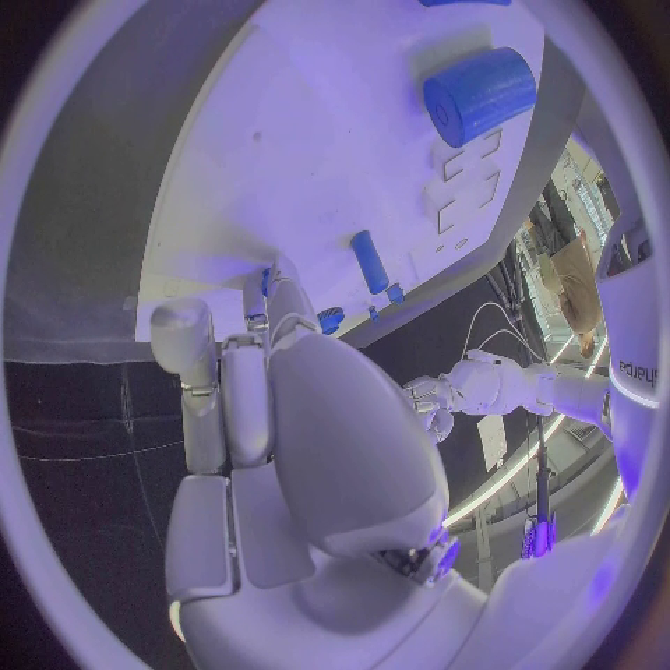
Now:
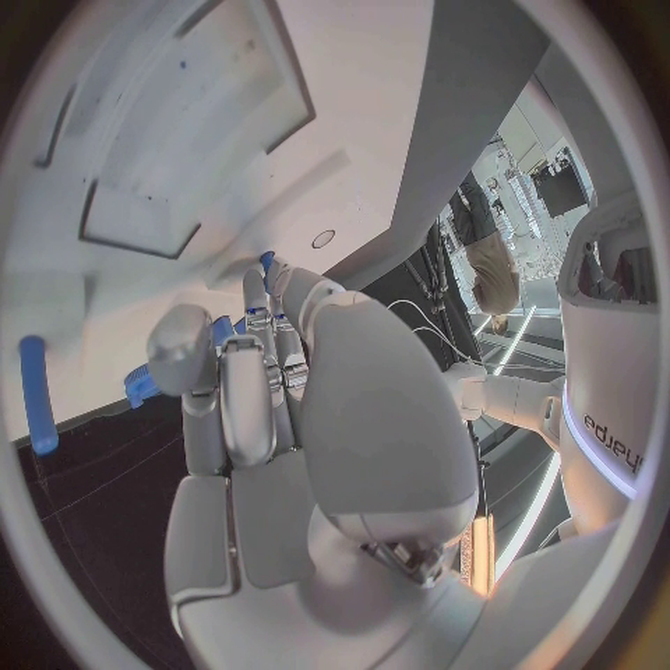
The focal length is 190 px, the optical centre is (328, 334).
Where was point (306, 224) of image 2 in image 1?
[458, 234]
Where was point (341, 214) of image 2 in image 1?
[470, 231]
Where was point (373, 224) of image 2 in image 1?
[480, 238]
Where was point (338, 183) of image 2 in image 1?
[476, 216]
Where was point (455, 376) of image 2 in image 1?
[531, 373]
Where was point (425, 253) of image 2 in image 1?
[503, 267]
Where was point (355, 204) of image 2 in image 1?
[477, 226]
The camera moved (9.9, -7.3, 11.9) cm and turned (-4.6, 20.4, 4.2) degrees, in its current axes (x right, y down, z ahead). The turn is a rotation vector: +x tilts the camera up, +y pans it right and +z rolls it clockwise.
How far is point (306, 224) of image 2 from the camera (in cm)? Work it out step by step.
In image 1: (458, 234)
Lens distortion: too large to triangulate
Depth by eye ≈ 12.2 cm
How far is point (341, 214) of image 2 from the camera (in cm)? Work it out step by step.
In image 1: (470, 231)
Lens distortion: too large to triangulate
Depth by eye ≈ 13.6 cm
